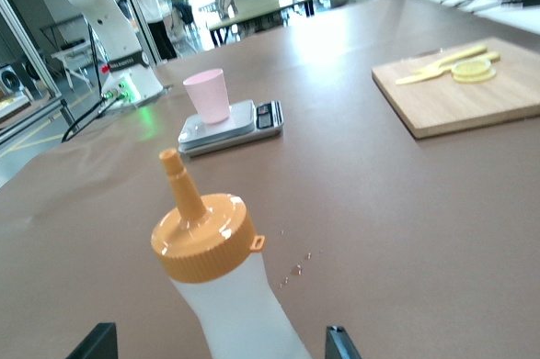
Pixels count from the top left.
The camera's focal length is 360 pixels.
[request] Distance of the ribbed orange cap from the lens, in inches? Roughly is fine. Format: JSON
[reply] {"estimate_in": 7}
